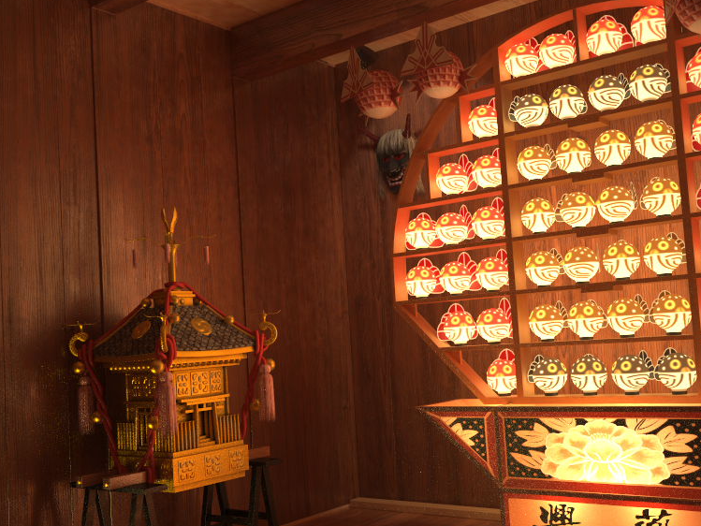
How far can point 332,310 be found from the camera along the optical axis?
15.2 ft

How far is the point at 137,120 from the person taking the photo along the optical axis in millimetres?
3742

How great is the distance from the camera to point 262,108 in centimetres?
438

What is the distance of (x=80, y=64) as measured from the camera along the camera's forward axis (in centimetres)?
355

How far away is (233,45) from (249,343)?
1678 mm

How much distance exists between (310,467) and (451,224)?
63.2 inches

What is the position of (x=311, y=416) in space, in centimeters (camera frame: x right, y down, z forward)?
(-21, 82, 442)

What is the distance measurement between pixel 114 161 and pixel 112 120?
0.18 meters

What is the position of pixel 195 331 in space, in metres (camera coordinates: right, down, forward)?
(-0.60, 0.27, 3.24)

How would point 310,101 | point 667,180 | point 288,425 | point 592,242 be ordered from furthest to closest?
point 310,101 > point 288,425 > point 592,242 > point 667,180

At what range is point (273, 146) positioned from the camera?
441 centimetres

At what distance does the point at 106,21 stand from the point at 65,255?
1.05m

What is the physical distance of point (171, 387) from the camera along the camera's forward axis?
300cm

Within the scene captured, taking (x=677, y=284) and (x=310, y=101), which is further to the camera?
(x=310, y=101)

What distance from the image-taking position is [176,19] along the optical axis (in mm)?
3983

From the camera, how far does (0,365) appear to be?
314cm

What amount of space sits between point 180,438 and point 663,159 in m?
2.09

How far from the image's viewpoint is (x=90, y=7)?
3.61 meters

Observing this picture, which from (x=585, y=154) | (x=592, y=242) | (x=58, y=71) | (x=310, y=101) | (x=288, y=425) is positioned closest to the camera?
(x=585, y=154)

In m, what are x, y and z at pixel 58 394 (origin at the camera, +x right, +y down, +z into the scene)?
(-1.15, 0.52, 3.30)

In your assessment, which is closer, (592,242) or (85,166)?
(85,166)

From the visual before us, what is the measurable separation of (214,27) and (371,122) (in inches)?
40.1
